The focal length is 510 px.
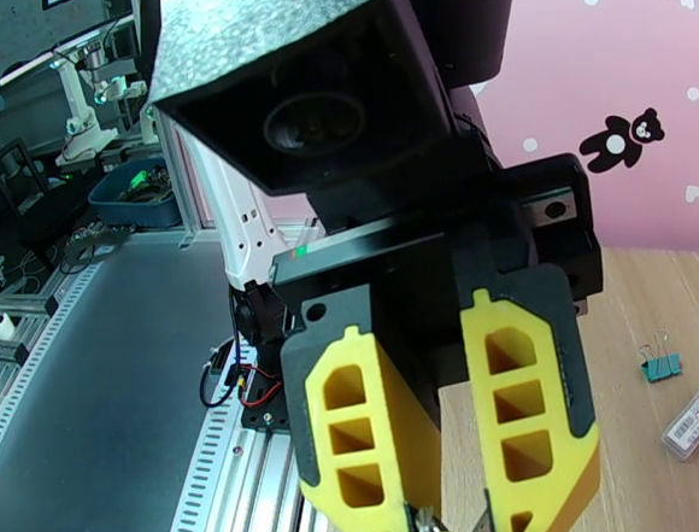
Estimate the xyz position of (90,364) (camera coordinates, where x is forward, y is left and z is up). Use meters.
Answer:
(0.640, 0.375, -0.130)

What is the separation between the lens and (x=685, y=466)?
424 millimetres

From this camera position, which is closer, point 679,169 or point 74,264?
point 679,169

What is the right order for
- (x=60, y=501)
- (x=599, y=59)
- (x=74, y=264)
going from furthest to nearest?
(x=74, y=264), (x=599, y=59), (x=60, y=501)

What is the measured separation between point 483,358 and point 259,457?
46.1cm

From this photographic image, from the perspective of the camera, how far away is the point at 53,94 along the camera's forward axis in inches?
114.99

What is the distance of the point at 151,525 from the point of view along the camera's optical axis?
44.7 centimetres

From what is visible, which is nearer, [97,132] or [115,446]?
[115,446]

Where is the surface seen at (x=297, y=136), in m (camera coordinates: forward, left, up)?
(0.082, 0.009, 0.021)

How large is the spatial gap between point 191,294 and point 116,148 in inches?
28.78

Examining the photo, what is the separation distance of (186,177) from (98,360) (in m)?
0.343

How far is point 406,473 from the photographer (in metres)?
0.106

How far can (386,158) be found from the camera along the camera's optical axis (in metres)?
0.092

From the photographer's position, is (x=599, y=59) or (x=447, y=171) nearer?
(x=447, y=171)

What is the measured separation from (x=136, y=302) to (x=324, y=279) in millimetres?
687

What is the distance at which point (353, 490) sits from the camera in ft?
0.353

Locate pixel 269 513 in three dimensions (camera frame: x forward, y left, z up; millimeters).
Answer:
(456, 87, -241)

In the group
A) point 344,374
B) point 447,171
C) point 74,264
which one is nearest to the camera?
point 344,374

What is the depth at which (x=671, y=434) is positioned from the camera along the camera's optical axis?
1.447 feet

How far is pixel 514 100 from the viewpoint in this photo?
2.322 ft

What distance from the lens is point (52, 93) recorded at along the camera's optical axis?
2.918 metres

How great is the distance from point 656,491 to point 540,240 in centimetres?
44.4

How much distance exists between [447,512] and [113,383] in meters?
0.455
